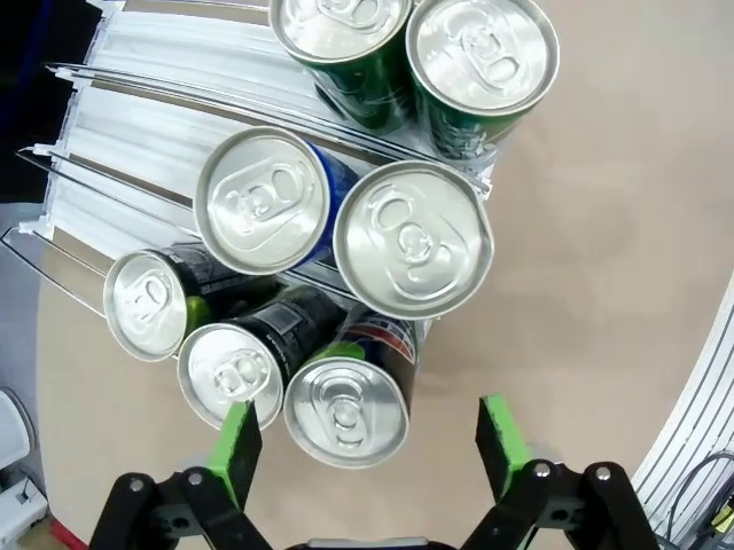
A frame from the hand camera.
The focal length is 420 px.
[request] Tell me the distance from the camera to pixel (591, 468). (in m) Round it.
[reply] ~0.09 m.
[request] How far back from the lens is pixel (603, 264), in m? Round it.
[reply] ~0.25 m.
[request] Estimate the camera's range to pixel (684, 464). (in m) Round it.
[reply] ~0.39 m.
[request] What is the distance between pixel (603, 264) and pixel (684, 464), measured point to point, in m? Round it.
[reply] ~0.39 m.
[request] Taking pixel (650, 321) as the closer one, how much farther is pixel (682, 477), in m? Round it.
[reply] ~0.14 m.
[request] How far is pixel (682, 477) from pixel (591, 468), in m? Round it.
[reply] ~0.52 m.
[request] What's the depth to pixel (468, 484), in m? Round it.
[reply] ~0.29 m.
